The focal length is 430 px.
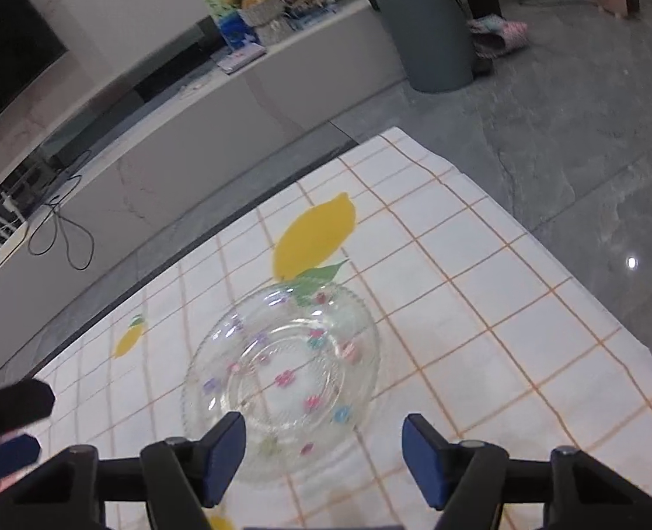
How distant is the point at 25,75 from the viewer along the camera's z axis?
105.2cm

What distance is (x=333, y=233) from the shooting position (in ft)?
1.166

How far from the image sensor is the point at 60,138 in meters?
1.334

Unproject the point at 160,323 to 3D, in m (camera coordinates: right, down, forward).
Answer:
(-0.153, 0.051, 0.383)

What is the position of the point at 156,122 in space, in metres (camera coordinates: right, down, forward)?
(-0.526, -0.457, 1.255)

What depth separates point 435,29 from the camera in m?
1.086

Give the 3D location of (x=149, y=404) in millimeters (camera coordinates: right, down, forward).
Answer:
(-143, 109, 320)

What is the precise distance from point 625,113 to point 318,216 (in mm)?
955

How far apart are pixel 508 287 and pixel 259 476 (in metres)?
0.192

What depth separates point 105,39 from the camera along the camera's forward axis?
118.8cm

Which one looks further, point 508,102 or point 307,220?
point 508,102

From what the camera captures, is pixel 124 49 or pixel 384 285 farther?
pixel 124 49

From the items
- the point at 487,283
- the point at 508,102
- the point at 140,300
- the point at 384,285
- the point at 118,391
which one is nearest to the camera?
the point at 487,283

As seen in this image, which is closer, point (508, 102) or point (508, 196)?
point (508, 196)

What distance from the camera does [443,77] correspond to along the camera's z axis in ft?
3.926

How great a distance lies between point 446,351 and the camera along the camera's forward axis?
245mm

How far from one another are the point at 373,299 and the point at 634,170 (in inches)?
31.39

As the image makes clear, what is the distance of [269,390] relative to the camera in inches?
11.02

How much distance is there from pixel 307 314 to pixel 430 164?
0.167m

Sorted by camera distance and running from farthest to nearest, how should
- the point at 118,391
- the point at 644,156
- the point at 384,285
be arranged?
the point at 644,156 > the point at 118,391 > the point at 384,285

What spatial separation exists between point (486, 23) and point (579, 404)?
55.48 inches

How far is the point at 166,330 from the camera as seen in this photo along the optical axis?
371 millimetres

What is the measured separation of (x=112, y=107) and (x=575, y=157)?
1421 millimetres
